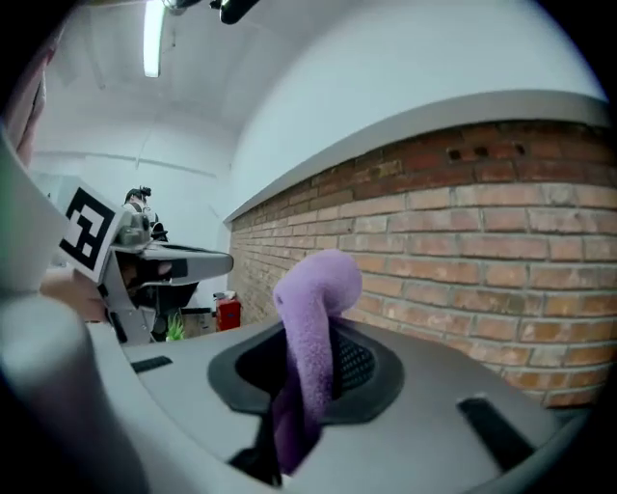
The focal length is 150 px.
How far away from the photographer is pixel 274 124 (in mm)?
786

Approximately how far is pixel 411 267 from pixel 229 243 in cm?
219.4

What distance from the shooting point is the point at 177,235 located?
1550 millimetres

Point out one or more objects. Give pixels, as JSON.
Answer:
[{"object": "cloth", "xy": [313, 289]}]

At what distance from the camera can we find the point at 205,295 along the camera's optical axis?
1767 millimetres

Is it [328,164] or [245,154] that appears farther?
[245,154]

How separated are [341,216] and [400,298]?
328 millimetres

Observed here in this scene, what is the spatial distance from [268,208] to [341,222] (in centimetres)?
67.1

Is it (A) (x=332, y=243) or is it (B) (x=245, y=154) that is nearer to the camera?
(A) (x=332, y=243)

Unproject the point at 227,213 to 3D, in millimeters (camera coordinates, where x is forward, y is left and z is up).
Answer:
(1588, 990, 364)

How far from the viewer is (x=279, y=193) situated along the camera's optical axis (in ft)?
2.997

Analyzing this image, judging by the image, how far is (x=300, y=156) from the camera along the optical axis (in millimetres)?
505

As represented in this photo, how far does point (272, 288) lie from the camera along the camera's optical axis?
2.774 ft

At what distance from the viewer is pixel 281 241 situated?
32.43 inches

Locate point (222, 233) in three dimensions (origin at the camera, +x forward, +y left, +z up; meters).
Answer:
(1.930, 1.274, 0.161)

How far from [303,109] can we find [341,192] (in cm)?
46.2

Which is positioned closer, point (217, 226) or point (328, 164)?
point (328, 164)

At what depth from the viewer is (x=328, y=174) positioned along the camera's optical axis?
0.584m
